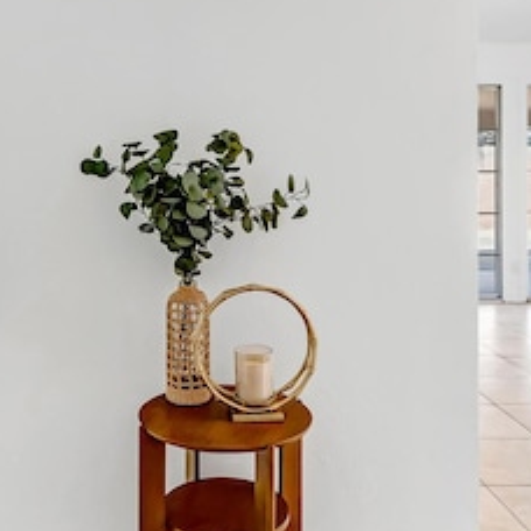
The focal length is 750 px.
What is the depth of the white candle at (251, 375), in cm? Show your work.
Edge pixels: (253, 344), (253, 406)
True span: about 15.3 cm
Apparent span = 406 - 344 = 62 px
Depth = focal length * true span / apparent span = 750 * 15.3 / 62 = 185.1 cm
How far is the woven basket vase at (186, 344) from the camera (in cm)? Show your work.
Edge pixels: (183, 284), (188, 405)
True span: about 31.5 cm
Apparent span = sqrt((188 - 183)^2 + (405 - 284)^2) = 121 px
Depth = focal length * true span / apparent span = 750 * 31.5 / 121 = 195.2 cm
